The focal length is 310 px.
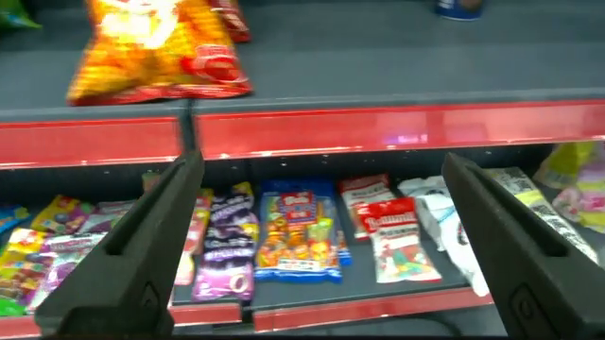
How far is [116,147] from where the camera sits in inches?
10.28

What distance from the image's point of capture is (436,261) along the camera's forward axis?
59.7 cm

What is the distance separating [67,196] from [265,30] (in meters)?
0.586

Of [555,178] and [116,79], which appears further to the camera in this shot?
[555,178]

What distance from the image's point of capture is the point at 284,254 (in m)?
0.564

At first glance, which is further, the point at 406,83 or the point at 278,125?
the point at 406,83

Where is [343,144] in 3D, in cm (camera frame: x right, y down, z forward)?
(3.7, -2.7, 27.4)

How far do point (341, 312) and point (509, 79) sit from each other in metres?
0.433

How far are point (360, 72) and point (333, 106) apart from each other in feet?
0.230

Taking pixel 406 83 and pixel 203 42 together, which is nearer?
pixel 203 42

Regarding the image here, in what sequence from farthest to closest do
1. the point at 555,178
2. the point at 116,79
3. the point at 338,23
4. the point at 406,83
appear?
the point at 555,178 > the point at 338,23 > the point at 406,83 > the point at 116,79

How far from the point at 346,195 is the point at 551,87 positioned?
16.93 inches

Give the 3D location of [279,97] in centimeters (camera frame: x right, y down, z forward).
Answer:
(-1.9, -6.8, 27.2)

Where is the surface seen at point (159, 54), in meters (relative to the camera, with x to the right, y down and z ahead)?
(-0.110, -0.094, 0.241)

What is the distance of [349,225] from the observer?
642 millimetres

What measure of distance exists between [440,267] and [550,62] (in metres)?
0.391

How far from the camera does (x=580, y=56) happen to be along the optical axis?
0.342m

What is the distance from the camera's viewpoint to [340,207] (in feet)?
2.197

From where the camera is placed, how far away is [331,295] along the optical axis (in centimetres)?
54.3

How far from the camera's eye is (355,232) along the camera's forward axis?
62.9cm

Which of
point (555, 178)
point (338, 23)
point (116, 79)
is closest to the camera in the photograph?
point (116, 79)

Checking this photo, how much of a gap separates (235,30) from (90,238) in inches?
19.01

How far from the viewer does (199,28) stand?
25.4 cm
